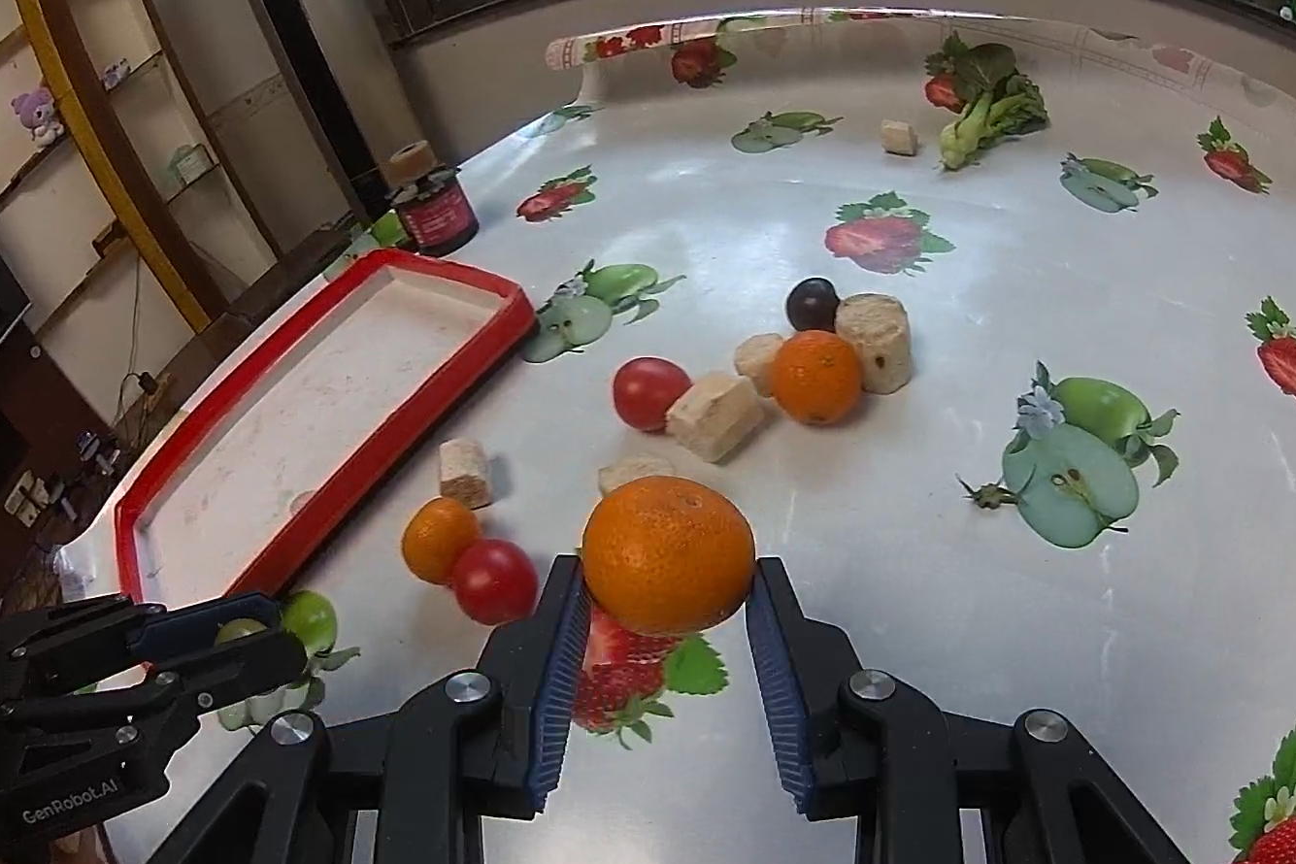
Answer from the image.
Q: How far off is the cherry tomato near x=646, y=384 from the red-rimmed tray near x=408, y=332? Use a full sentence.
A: The distance separating the red-rimmed tray near x=408, y=332 and the cherry tomato near x=646, y=384 is roughly 8 inches.
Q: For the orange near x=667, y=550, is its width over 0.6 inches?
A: yep
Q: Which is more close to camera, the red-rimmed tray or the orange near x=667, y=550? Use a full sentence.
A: Of the red-rimmed tray and the orange near x=667, y=550, the one in front from the camera's view is the orange.
